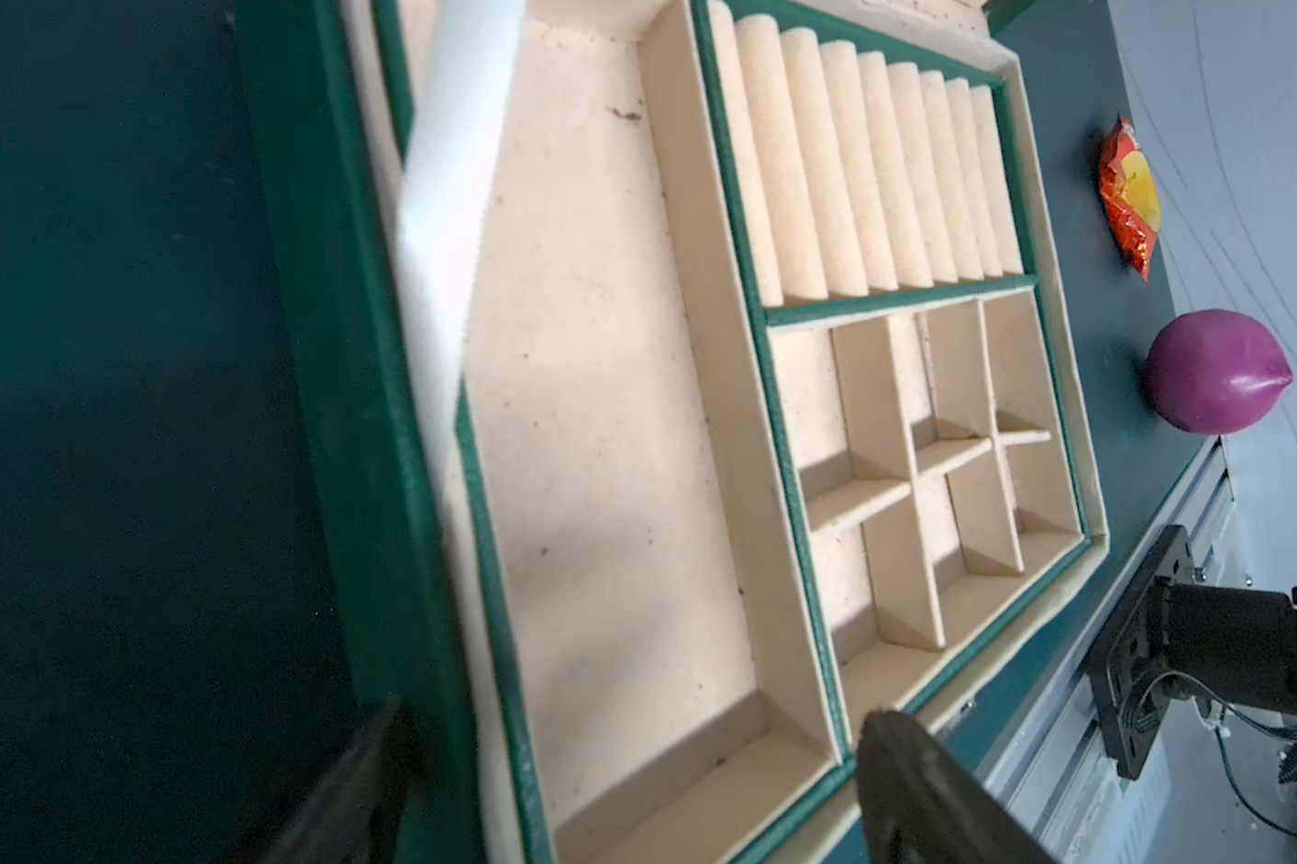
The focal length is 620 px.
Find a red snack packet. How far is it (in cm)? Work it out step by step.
Location: (1126, 176)
Edges: (1110, 134), (1151, 258)
Size in the image = sqrt((1151 - 1110)^2 + (258 - 134)^2) = 131 px
Physical size ≈ 9.1 cm
Depth = focal length * physical size / size in the image = 620 * 9.1 / 131 = 43.1 cm
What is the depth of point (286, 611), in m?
0.116
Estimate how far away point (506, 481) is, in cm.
10.7
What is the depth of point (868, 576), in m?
0.164
